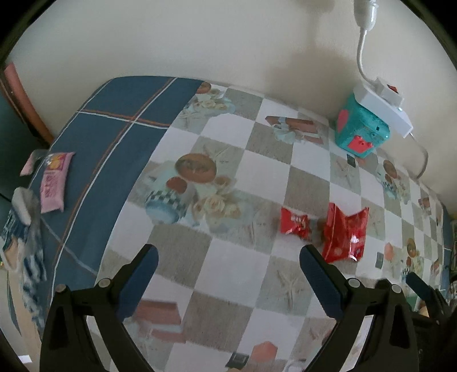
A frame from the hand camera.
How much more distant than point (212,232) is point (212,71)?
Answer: approx. 3.4 inches
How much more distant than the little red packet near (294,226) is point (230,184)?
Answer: approx. 1.3 inches
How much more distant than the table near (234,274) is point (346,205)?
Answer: approx. 1.6 inches
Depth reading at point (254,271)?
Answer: approx. 6.7 inches
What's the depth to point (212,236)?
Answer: approx. 7.1 inches
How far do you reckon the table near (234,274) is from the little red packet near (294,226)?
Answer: approx. 3.1 inches
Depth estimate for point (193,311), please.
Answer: approx. 5.9 inches
